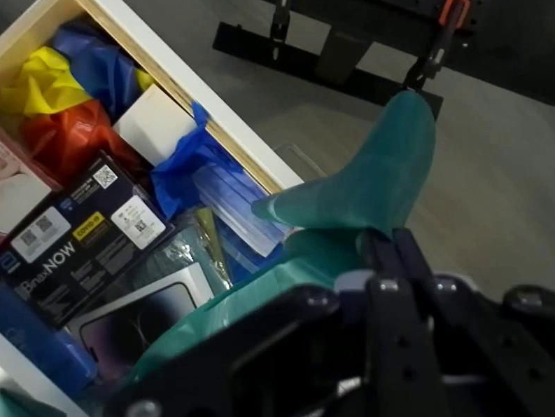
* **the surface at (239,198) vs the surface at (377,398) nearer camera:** The surface at (377,398)
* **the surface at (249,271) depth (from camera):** 0.643 m
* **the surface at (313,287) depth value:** 0.122 m
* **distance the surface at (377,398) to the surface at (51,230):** 0.572 m
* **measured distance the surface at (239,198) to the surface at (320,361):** 0.506 m
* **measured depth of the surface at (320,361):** 0.123 m
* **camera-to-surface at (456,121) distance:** 1.425 m
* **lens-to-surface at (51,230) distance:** 0.586 m
